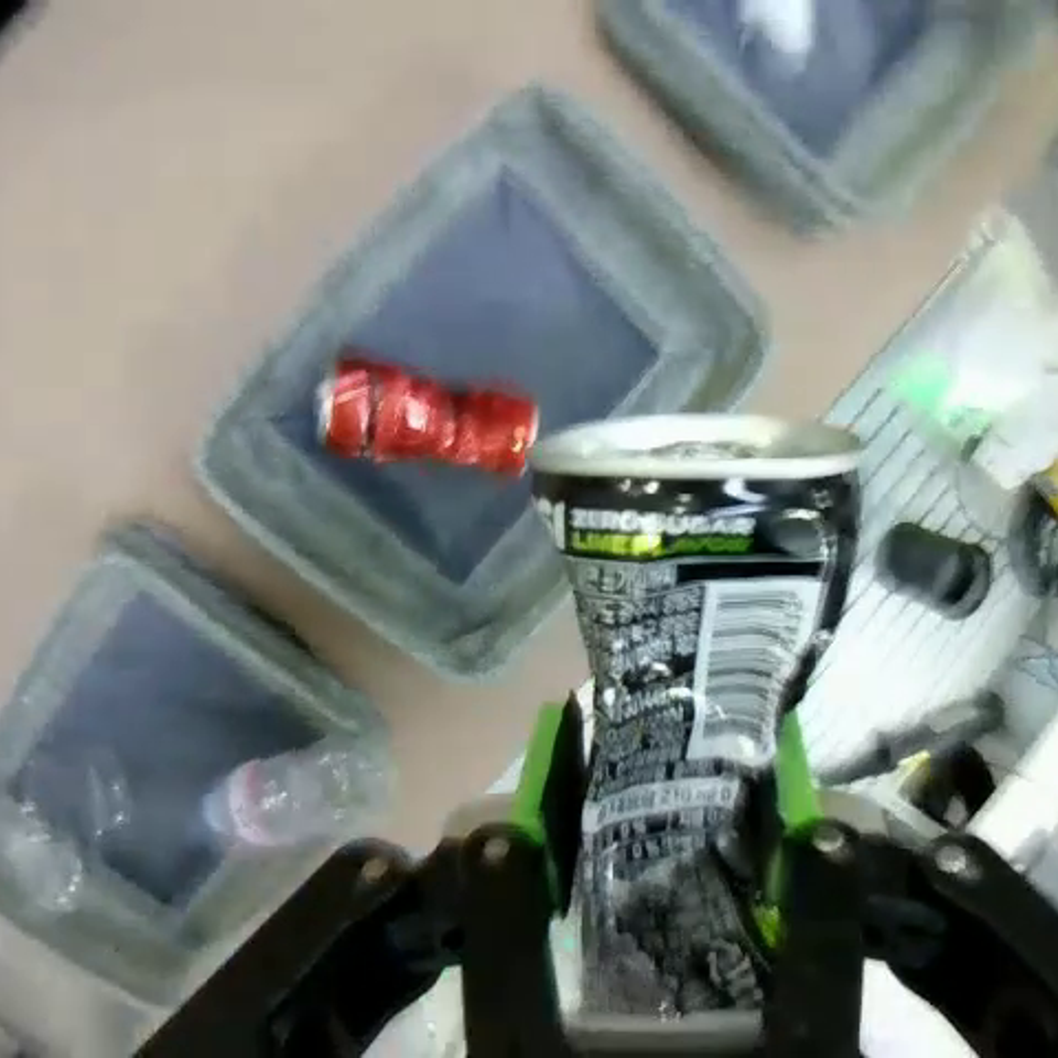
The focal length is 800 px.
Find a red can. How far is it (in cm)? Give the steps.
Position in the image: (384, 413)
Endpoints: (420, 457), (433, 379)
Span in pixels = √((433 - 420)² + (457 - 379)²) = 79 px
True span ≈ 4.6 cm
Distance = focal length × true span / span in pixels = 800 × 4.6 / 79 = 46.6 cm
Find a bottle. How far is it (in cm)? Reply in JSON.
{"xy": [300, 794], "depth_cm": 40.4}
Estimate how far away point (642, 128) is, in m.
0.481
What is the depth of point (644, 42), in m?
0.437
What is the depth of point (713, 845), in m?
0.120
